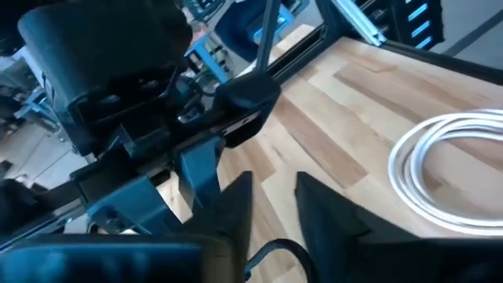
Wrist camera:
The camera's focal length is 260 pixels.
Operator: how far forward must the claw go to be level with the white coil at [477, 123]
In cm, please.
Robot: Around 17.2 cm
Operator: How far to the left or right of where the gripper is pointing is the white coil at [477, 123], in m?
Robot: 0.235 m to the right
